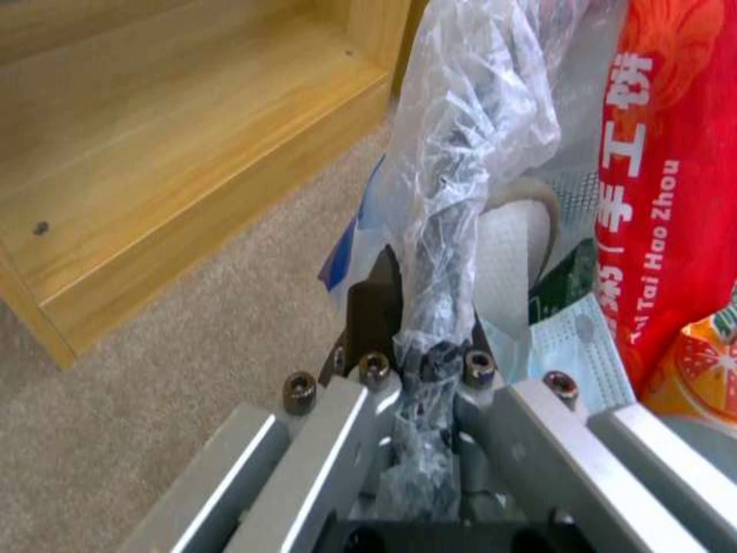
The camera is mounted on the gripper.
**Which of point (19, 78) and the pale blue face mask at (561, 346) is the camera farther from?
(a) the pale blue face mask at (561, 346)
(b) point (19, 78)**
(b) point (19, 78)

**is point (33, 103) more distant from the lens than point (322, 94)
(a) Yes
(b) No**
(b) No

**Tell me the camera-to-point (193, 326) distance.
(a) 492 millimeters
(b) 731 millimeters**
(a) 492 millimeters

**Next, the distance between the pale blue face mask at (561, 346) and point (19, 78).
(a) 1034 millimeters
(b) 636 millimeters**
(b) 636 millimeters

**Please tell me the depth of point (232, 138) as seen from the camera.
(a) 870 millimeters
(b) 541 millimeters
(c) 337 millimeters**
(b) 541 millimeters

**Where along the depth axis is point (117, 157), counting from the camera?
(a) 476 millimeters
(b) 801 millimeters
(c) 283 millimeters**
(a) 476 millimeters

